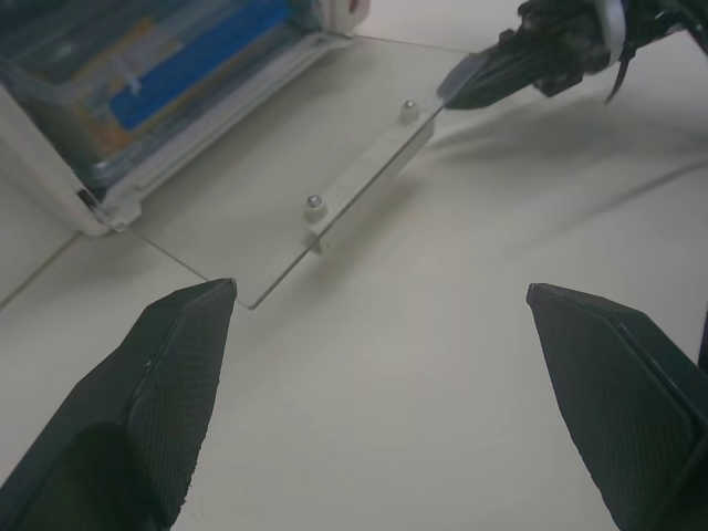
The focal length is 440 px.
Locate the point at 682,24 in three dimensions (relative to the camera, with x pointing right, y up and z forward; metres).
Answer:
(0.211, 0.156, 0.276)

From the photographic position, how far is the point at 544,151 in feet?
1.06

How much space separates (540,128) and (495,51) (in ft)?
0.23

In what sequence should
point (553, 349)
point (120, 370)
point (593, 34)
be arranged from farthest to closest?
1. point (593, 34)
2. point (553, 349)
3. point (120, 370)

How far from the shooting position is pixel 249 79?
0.33 metres

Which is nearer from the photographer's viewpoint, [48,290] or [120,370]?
[120,370]

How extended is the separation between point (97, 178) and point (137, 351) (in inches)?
10.31

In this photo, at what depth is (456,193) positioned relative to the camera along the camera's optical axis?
310mm

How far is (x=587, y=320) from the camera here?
0.258 ft

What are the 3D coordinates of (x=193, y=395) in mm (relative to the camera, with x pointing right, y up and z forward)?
(-28, -22, 75)

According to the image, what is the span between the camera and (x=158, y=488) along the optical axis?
0.205ft

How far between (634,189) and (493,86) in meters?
0.12

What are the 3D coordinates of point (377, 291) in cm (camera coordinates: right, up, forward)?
(1.5, -1.5, 27.5)

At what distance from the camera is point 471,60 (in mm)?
304

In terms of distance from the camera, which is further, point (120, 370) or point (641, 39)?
point (641, 39)

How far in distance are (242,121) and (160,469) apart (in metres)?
0.30

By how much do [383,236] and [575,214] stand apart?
0.13 m

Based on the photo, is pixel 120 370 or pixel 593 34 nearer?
pixel 120 370

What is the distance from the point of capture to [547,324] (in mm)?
95

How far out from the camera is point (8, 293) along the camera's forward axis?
297mm

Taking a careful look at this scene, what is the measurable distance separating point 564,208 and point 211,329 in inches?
11.09

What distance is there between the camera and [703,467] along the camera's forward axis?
0.184ft

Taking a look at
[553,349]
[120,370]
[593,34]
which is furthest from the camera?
[593,34]
